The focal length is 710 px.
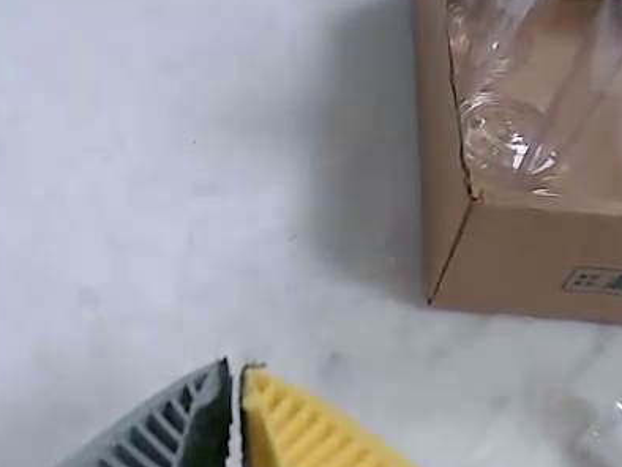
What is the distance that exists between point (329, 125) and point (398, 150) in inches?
1.27

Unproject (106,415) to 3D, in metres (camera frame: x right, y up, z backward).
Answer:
(-0.068, -0.061, -0.236)

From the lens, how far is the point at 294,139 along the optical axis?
1.004 ft

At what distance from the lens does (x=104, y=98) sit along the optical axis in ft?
1.032

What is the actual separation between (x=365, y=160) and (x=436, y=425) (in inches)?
4.53

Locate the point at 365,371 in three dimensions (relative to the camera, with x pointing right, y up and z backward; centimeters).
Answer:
(1.9, -4.9, -25.1)

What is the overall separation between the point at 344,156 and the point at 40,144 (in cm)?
13.0

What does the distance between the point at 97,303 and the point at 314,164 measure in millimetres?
105

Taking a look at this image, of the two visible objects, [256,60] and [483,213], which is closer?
[483,213]

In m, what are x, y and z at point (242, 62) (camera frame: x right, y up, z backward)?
(-0.032, 0.079, -0.329)

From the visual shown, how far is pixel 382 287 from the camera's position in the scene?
0.270 meters

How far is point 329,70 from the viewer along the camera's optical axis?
1.084ft

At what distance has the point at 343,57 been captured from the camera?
1.101ft

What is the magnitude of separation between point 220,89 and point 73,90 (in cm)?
6.6

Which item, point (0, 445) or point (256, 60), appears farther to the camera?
point (256, 60)

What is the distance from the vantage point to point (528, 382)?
25.3 centimetres

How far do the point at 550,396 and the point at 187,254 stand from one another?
141mm

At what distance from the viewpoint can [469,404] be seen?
24.7 centimetres

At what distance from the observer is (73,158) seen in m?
0.296

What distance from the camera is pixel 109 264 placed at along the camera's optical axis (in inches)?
10.59
